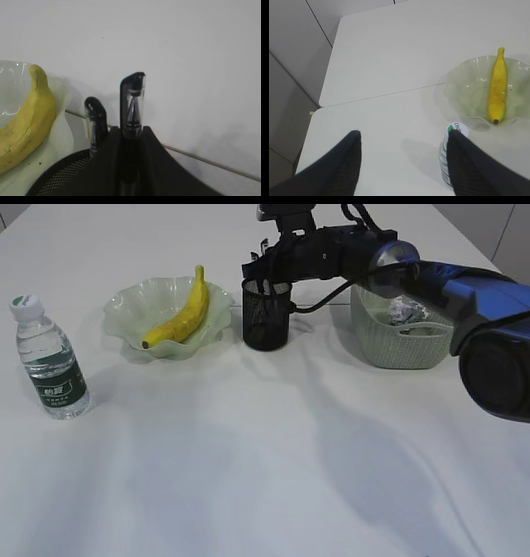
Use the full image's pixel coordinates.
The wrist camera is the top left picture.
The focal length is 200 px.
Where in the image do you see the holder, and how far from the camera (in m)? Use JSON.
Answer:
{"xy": [53, 180], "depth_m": 0.135}

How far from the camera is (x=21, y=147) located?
213 millimetres

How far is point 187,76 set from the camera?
31.2cm

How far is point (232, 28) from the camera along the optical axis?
389 mm

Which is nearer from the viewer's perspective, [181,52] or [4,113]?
[4,113]

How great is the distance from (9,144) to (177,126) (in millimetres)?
193

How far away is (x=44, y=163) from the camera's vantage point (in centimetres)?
22.7

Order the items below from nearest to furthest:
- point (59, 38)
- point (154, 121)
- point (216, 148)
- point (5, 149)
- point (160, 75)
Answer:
1. point (5, 149)
2. point (216, 148)
3. point (154, 121)
4. point (160, 75)
5. point (59, 38)

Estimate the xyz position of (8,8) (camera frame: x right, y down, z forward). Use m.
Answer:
(-0.286, -0.189, 0.469)

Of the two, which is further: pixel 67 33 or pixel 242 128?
pixel 67 33

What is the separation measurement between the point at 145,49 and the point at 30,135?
0.230 metres

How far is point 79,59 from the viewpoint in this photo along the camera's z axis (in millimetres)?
346

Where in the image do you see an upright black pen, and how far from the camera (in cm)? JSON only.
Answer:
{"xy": [133, 107], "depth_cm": 10.8}

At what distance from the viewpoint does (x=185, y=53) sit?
347mm

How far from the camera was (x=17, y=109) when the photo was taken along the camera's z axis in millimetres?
267

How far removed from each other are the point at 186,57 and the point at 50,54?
0.780 feet

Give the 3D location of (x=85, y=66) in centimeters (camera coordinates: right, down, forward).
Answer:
(-7.6, -4.0, 33.5)

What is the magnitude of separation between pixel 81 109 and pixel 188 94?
0.153 metres

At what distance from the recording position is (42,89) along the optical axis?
0.210 metres
